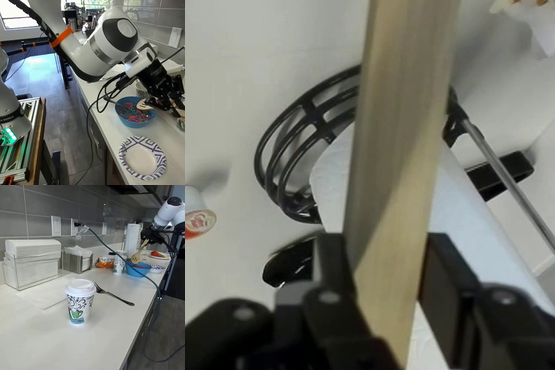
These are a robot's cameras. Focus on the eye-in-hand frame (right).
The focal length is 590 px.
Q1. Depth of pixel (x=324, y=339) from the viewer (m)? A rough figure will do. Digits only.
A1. 0.11

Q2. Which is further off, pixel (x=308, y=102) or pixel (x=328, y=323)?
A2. pixel (x=308, y=102)

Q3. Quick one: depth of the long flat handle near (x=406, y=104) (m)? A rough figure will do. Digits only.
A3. 0.15

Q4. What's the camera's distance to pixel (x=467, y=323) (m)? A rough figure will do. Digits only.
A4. 0.12

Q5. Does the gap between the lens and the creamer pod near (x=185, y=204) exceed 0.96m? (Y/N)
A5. N

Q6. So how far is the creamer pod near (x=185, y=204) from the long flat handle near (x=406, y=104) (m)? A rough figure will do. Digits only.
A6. 0.31

